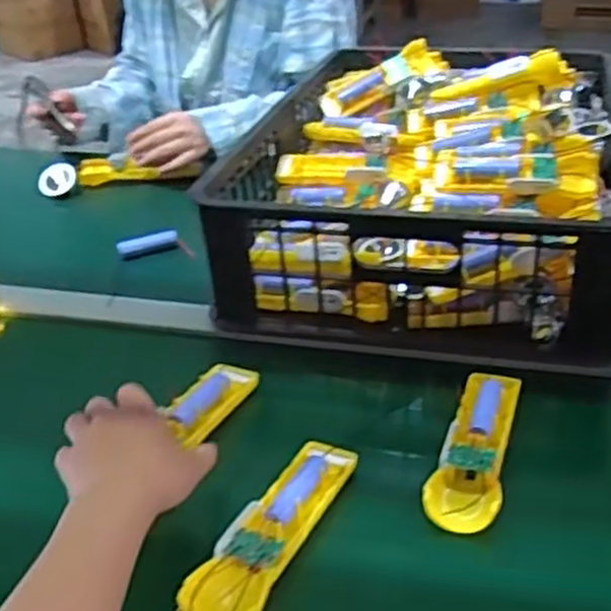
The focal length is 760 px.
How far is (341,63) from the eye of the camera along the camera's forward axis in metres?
1.053

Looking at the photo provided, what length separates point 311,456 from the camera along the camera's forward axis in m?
0.573

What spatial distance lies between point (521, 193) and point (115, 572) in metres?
0.516

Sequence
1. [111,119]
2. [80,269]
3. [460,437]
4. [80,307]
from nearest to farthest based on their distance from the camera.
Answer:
[460,437]
[80,307]
[80,269]
[111,119]

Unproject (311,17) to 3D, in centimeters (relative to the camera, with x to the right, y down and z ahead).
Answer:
(1.0, -41.2, 110.1)

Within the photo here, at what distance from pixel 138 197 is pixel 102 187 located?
0.159 ft

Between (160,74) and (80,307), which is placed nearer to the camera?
(80,307)

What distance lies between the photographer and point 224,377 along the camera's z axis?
0.658 m

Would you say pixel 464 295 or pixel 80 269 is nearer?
pixel 464 295

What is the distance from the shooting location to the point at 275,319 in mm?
737

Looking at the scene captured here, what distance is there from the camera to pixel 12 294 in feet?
2.684

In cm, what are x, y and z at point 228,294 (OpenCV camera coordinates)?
(-7.1, -1.0, 72.9)

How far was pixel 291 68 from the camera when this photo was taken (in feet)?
3.706

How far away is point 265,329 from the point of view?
74.2 cm

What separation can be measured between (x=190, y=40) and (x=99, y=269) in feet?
1.301

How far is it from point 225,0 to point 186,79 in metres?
0.140

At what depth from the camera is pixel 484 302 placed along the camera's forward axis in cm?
68.1

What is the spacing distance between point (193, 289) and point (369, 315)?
27.4 centimetres

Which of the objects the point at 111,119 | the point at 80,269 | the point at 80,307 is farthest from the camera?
the point at 111,119

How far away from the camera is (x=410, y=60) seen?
101.2 cm

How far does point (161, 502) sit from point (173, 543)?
151mm

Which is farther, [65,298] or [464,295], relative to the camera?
[65,298]

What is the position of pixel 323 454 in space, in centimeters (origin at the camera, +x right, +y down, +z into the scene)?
(1.4, 11.2, 56.9)
